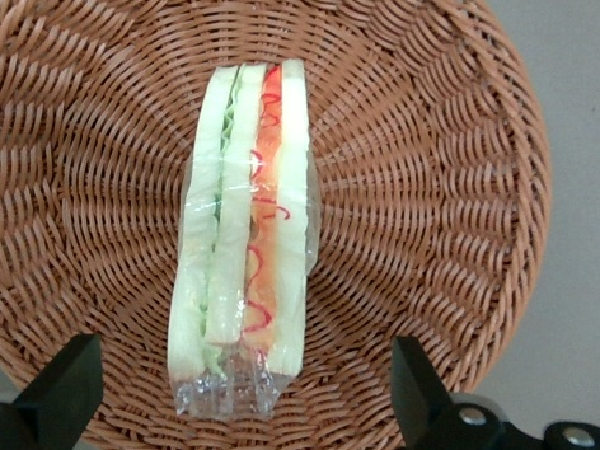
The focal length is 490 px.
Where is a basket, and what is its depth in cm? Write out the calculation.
Location: (55, 66)
Edges: (0, 363), (484, 3)
Size in pixels = √((484 − 0)² + (363 − 3)²) = 603 px
True size ≈ 29.1 cm
Distance = focal length × true size ÷ size in pixels = 490 × 29.1 ÷ 603 = 23.6 cm
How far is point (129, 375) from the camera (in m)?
0.28
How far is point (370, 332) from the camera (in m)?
0.29
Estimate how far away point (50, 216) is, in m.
0.28
